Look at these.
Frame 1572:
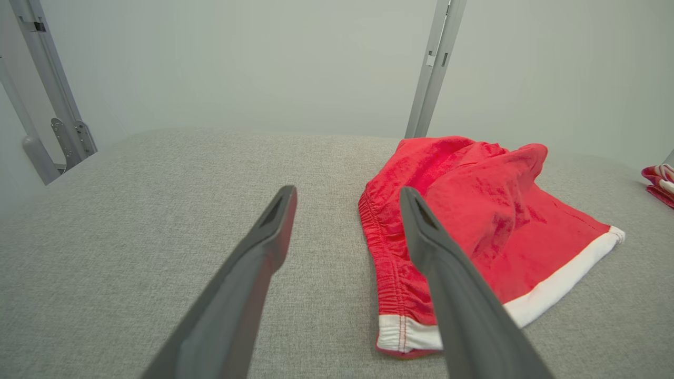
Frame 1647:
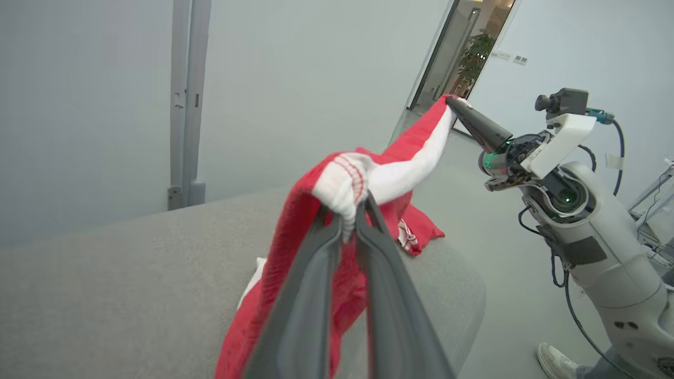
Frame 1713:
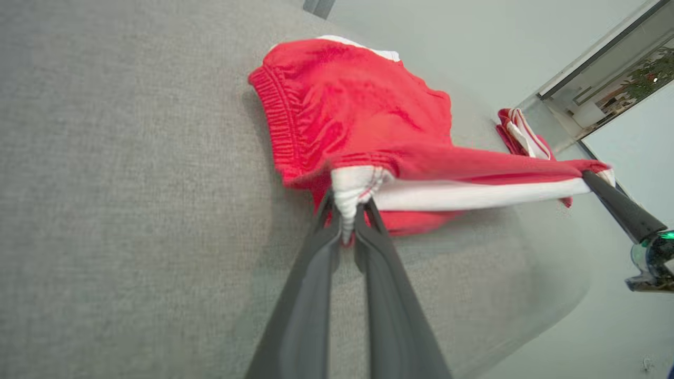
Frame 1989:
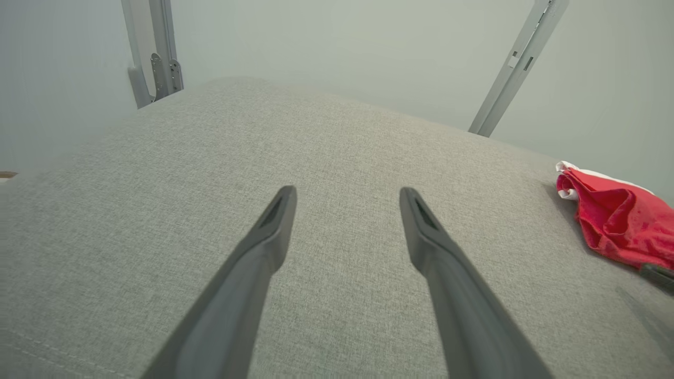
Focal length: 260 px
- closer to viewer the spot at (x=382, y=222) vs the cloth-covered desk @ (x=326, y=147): the spot at (x=382, y=222)
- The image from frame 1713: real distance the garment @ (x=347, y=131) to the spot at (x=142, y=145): 13 cm
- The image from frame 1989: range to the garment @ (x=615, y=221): 25 cm
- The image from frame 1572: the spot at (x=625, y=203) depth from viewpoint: 36 cm
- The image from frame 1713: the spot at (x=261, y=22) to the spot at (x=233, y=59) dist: 8 cm
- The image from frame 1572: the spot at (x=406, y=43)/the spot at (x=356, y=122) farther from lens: the spot at (x=356, y=122)
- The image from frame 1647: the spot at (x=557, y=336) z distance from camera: 95 cm
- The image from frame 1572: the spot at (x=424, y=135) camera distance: 82 cm
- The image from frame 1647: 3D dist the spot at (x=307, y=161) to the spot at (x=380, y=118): 43 cm
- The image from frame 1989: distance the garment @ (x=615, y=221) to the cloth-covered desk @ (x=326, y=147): 32 cm
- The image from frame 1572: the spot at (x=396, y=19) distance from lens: 64 cm
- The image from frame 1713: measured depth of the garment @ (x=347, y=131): 19 cm
